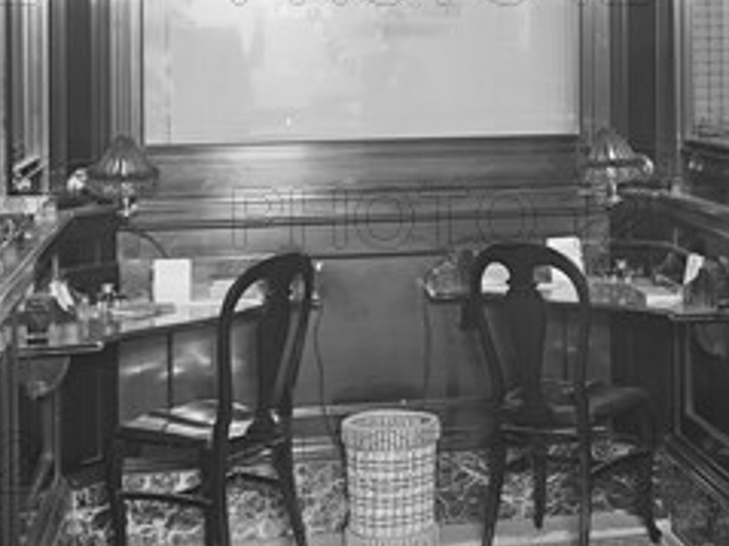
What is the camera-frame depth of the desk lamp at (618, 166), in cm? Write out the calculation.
Edges: (611, 127), (611, 206)
True span across the line of sight: about 29.4 cm
Apparent span = 206 - 127 = 79 px
Focal length: about 1580 px
Distance from the camera = focal length * true span / apparent span = 1580 * 29.4 / 79 = 588.0 cm
